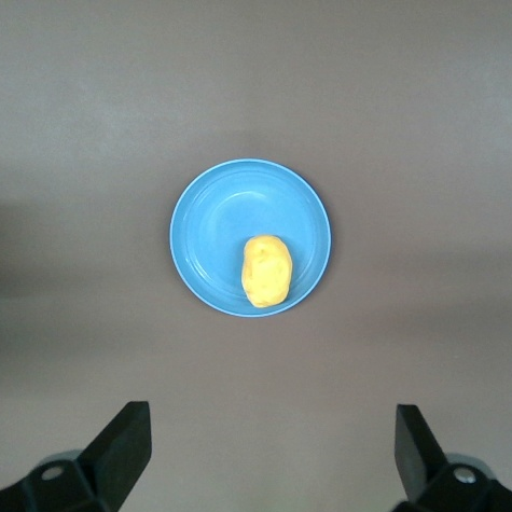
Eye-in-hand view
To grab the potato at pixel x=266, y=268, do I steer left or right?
left
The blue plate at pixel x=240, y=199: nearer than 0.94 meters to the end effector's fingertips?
yes
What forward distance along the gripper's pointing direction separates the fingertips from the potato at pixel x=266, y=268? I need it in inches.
13.3
